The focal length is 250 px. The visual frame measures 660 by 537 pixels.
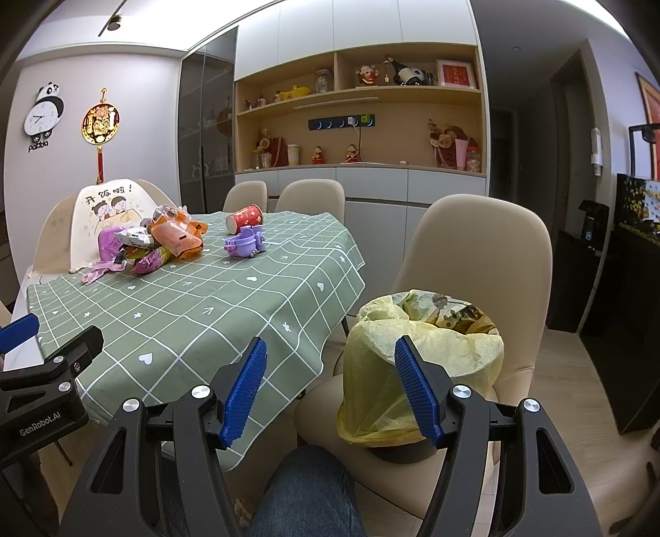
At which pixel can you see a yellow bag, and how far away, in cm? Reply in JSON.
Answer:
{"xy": [375, 371], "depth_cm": 29.6}

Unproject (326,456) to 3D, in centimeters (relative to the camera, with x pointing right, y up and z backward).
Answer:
(-0.6, -31.1, -36.7)

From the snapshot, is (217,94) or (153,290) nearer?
(153,290)

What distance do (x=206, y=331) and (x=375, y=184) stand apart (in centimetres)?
127.7

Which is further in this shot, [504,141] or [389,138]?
[504,141]

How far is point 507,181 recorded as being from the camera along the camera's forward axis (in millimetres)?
2291

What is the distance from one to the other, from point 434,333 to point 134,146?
2534 mm

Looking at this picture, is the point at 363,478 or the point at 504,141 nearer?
the point at 363,478

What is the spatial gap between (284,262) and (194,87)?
2.366m

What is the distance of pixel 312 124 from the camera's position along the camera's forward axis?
1.594 metres

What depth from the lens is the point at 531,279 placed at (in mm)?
455

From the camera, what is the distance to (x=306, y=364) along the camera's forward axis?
306 mm

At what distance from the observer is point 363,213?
1.403 meters

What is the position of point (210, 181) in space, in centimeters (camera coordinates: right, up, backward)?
(-101.7, 81.8, -187.9)

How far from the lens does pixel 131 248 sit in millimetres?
382

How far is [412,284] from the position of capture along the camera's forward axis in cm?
66.8

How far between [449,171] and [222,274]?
1200 mm

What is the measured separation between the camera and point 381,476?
335 millimetres
